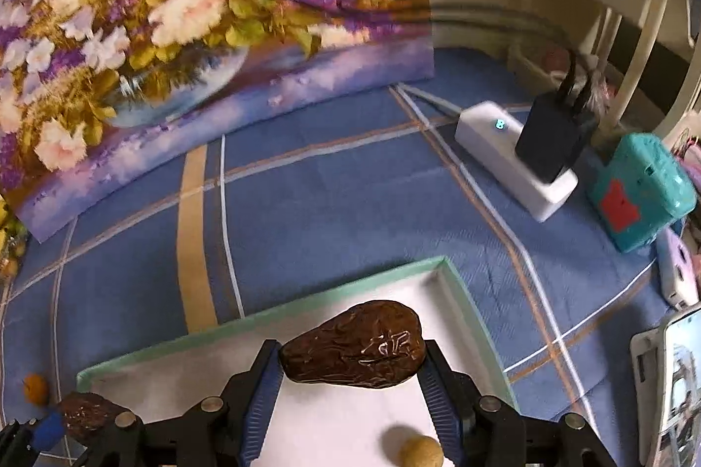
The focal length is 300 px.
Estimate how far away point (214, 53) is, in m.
0.212
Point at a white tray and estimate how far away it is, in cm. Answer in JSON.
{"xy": [330, 445], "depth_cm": 15.7}
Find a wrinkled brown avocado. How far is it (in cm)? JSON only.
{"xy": [372, 344], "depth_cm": 9.6}
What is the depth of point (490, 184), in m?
0.226
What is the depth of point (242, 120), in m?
0.277
